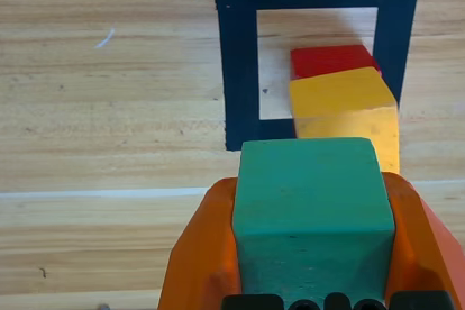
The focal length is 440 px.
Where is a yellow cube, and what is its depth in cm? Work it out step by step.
Position in the image: (349, 102)
Opposite edges: (294, 123), (398, 119)
Apparent size = √((398 - 294)² + (123 - 119)²) = 104 px
Real size ≈ 4.1 cm
Depth = focal length · real size / apparent size = 440 · 4.1 / 104 = 17.3 cm
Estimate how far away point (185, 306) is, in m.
0.089
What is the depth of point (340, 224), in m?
0.108
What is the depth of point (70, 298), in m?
0.331
